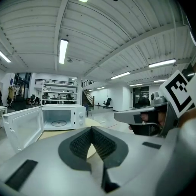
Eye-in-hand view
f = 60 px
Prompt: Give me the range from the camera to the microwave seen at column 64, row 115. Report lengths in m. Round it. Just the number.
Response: 0.7

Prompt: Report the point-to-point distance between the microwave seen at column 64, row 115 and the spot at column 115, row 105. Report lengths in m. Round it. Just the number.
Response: 5.3

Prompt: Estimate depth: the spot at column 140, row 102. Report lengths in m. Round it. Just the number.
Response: 1.5

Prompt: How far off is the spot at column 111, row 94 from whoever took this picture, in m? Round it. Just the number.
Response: 5.8

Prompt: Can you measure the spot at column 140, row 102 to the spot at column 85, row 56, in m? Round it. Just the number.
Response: 2.7

